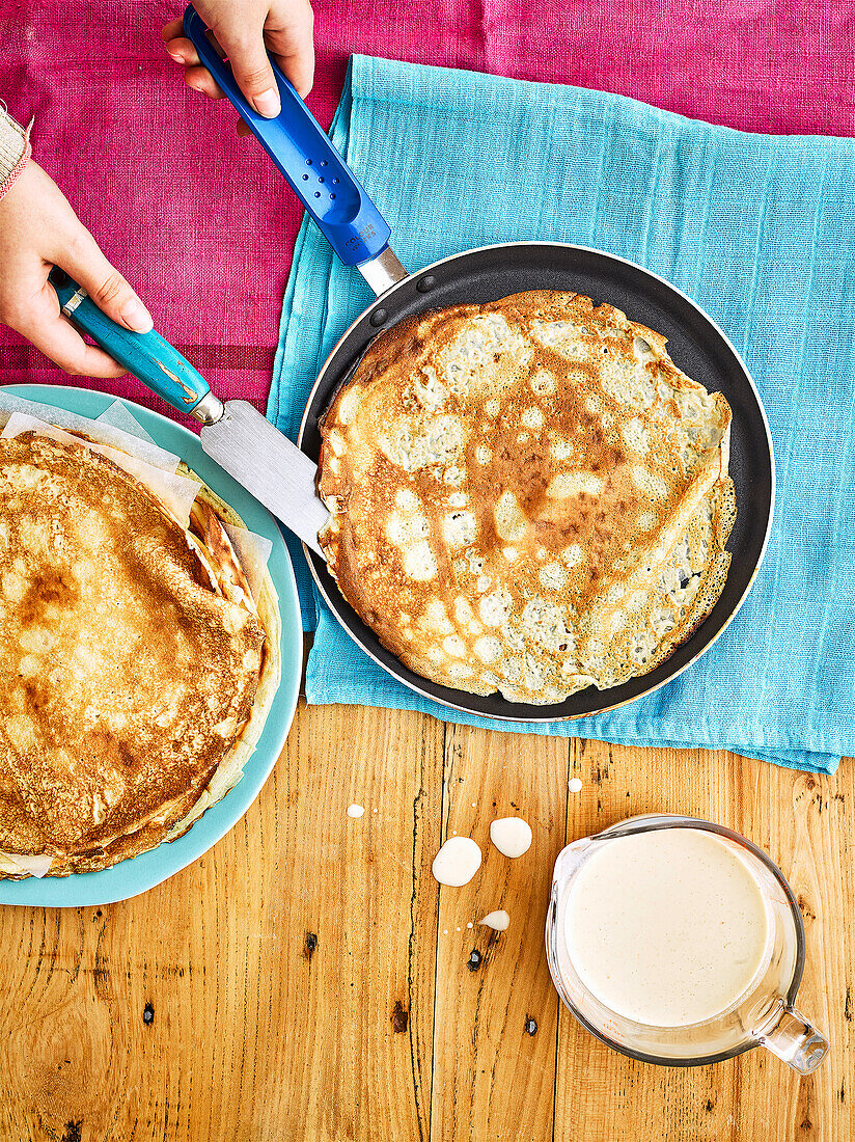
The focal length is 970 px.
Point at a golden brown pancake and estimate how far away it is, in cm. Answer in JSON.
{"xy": [527, 497], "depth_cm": 49.9}
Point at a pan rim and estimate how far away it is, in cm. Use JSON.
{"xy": [536, 710], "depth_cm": 51.1}
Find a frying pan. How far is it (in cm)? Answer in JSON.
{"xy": [440, 292], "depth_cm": 51.2}
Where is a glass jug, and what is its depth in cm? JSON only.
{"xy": [728, 1024], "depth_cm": 50.1}
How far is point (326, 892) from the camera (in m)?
0.533
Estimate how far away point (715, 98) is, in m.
0.523
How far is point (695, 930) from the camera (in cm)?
50.4
